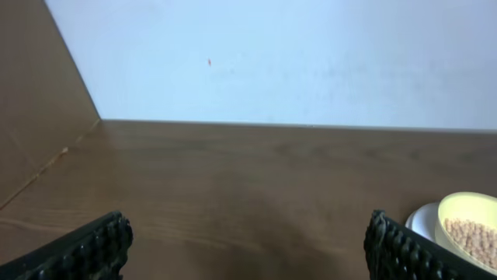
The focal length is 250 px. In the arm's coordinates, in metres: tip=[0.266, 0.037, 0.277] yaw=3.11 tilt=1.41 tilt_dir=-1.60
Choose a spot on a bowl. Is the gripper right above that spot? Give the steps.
Bowl: pixel (471, 206)
Spot straight below the gripper: below the picture
Error right in the picture ≈ 0.302 m
Error up in the picture ≈ 0.174 m
Picture right, in the arm's axes = (cos(yaw), sin(yaw)) = (cos(3.11), sin(3.11)) = (-1.000, 0.032)
Picture up, in the arm's axes = (-sin(yaw), cos(yaw)) = (-0.032, -1.000)
Move = error right * picture right + error up * picture up = 0.302 * (-1.000, 0.032) + 0.174 * (-0.032, -1.000) = (-0.308, -0.164) m
New position = tip + move = (0.266, 0.037) + (-0.308, -0.164) = (-0.042, -0.127) m
Distance to move = sqrt((-0.308)^2 + (-0.164)^2) = 0.349 m
Lined up (within 0.02 m)? 0.349 >= 0.02, so no
